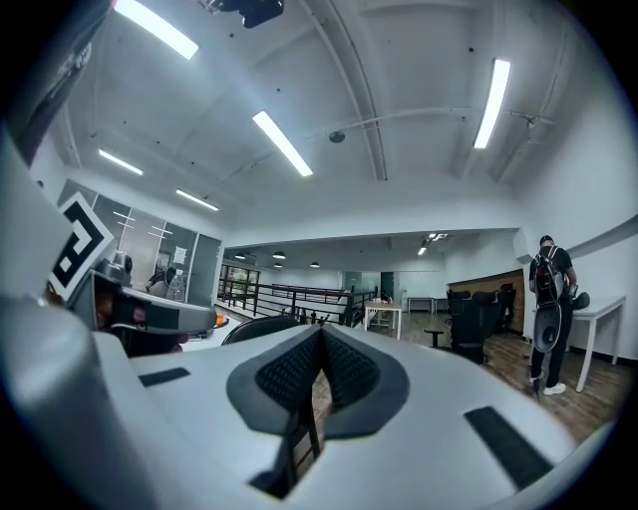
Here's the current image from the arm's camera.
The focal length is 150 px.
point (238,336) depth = 377 millimeters.
